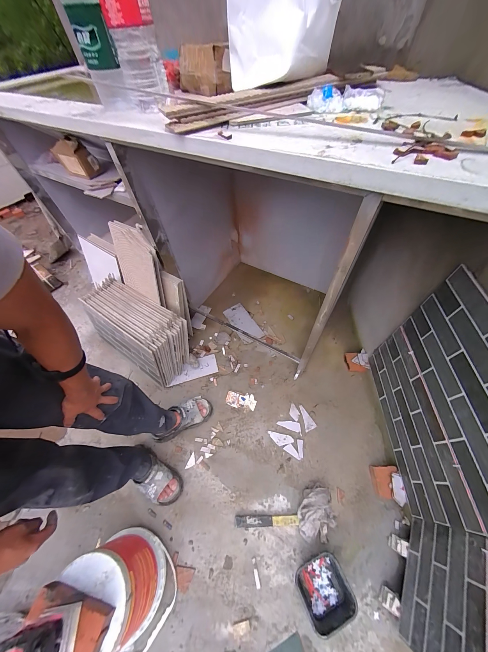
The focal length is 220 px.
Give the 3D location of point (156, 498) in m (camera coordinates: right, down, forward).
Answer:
(-0.357, 0.702, 0.893)

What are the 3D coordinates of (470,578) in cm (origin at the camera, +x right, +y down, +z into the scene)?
(53.8, 59.8, 52.1)

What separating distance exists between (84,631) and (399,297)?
1426mm

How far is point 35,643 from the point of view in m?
0.437

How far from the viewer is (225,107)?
20.75 inches

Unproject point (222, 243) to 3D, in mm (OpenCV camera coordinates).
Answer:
(-130, -505, 1341)

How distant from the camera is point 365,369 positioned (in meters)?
1.138

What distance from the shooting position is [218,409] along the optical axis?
1.128 meters

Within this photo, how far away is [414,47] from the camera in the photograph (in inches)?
28.76

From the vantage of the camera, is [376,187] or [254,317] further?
[254,317]

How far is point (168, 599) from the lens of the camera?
30.33 inches

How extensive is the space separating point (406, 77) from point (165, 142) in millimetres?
863

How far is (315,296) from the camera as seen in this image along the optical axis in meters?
1.559

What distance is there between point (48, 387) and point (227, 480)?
31.80 inches

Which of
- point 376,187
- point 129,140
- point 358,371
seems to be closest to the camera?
point 376,187

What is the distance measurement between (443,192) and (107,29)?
84.3 centimetres

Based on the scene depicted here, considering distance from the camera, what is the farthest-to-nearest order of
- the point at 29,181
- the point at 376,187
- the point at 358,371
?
1. the point at 29,181
2. the point at 358,371
3. the point at 376,187

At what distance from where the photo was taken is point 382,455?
954 mm

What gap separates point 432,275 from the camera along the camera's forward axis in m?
0.735

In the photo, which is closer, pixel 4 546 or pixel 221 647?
pixel 4 546

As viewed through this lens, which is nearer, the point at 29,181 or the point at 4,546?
the point at 4,546

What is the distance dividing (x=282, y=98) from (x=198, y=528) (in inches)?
58.32

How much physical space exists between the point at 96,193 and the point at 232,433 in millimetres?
1341
